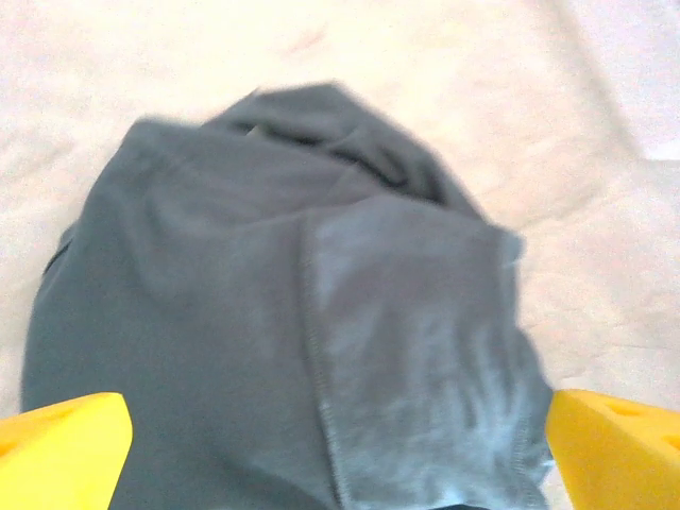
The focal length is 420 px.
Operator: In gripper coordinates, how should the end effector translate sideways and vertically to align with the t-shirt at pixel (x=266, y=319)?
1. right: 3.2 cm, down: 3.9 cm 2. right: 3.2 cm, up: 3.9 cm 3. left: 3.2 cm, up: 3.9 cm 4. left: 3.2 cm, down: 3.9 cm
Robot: 4
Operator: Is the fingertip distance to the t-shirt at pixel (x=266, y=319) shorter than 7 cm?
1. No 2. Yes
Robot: 1
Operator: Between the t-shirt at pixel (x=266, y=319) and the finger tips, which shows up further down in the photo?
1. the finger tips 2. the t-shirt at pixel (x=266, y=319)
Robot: 1
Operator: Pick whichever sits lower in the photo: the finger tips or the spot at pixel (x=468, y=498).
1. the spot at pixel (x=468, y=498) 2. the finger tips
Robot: 1
